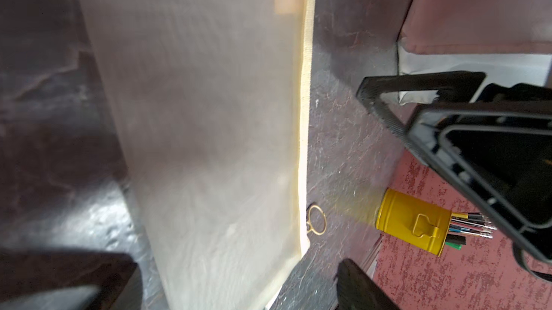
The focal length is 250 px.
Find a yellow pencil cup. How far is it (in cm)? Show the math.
Position in the image: (413, 220)
Edges: (406, 241), (421, 200)
Size in pixels = sqrt((421 - 406)**2 + (241 - 200)**2) = 44 px
Real size ~ 8.4 cm
Depth = focal length * real size / size in pixels = 250 * 8.4 / 44 = 47.7 cm
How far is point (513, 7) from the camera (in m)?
0.27
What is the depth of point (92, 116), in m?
0.07
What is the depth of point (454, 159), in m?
0.11
